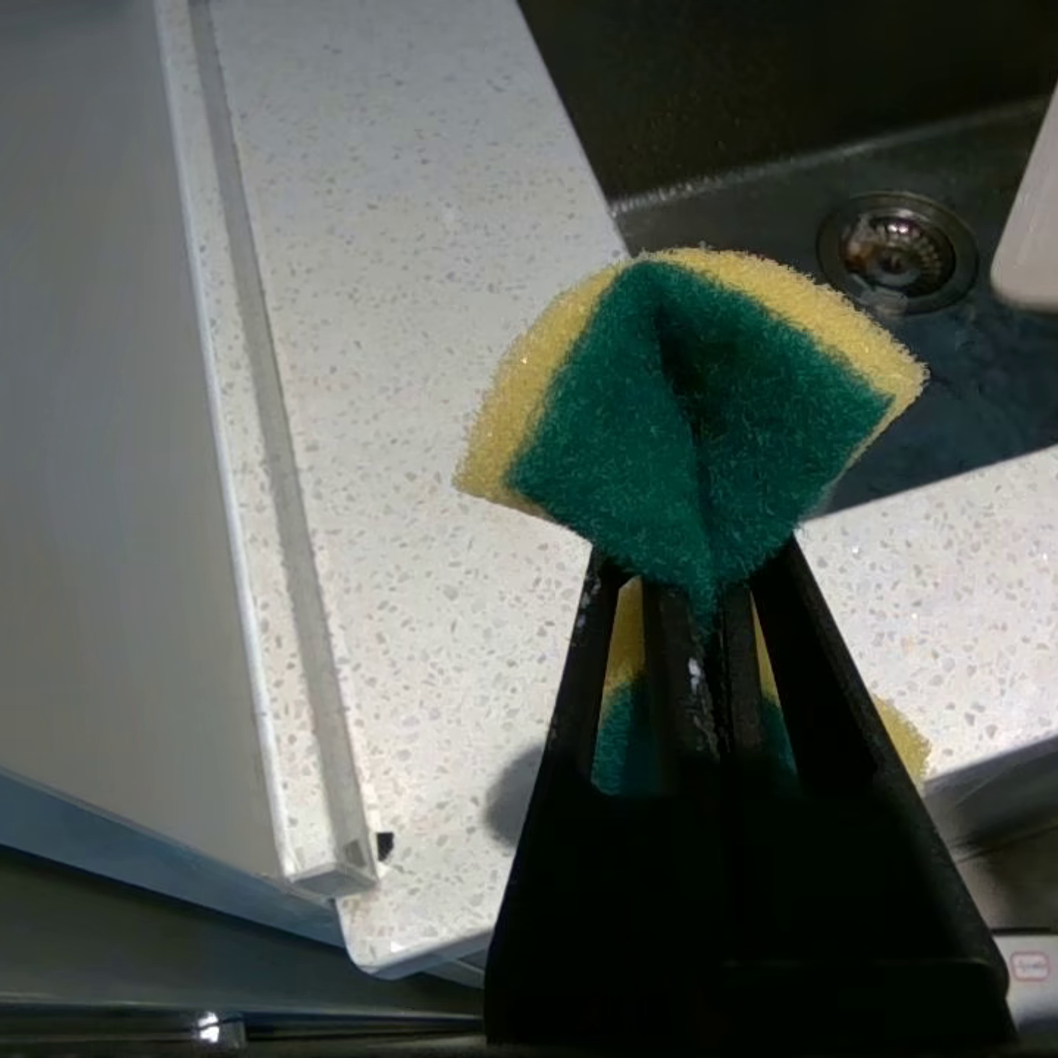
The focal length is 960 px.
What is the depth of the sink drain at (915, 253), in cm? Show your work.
Actual span ≈ 11.6 cm
Opposite edges: (819, 253), (974, 253)
Span in the image = 974 - 819 = 155 px
Distance = focal length × actual span / span in the image = 960 × 11.6 / 155 = 71.8 cm
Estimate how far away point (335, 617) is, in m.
0.337
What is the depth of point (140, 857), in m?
0.195
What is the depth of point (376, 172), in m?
0.444
